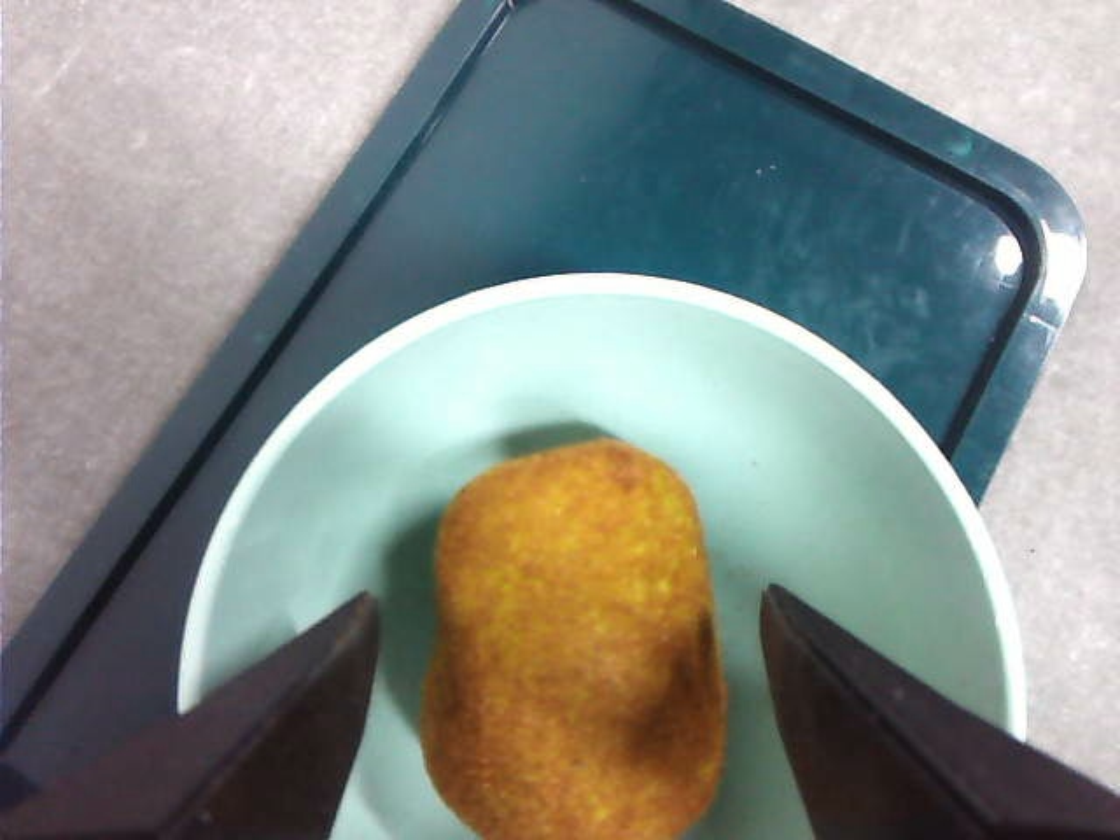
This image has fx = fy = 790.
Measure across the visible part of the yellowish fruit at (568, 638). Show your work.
True size ≈ 5.0 cm
Edge pixels: (434, 638), (720, 638)
Apparent size = 720 − 434 = 286 px
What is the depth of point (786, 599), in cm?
11.5
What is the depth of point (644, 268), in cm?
18.8
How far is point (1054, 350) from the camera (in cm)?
18.8
